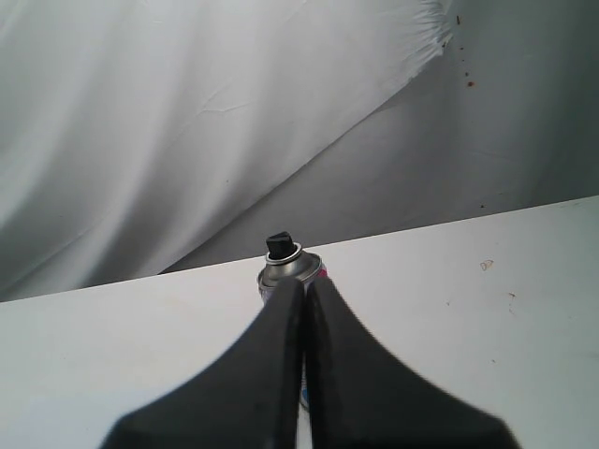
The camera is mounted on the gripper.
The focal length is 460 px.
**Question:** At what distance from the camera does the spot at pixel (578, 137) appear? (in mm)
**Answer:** roughly 883 millimetres

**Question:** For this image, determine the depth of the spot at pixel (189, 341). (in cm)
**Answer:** roughly 58.5 centimetres

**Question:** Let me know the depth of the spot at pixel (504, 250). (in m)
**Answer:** roughly 0.566 metres

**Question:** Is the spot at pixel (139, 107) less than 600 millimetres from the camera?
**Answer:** no

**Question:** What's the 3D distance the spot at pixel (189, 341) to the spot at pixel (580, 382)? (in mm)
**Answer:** roughly 422 millimetres

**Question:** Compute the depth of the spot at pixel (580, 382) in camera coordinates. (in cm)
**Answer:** roughly 36.3 centimetres

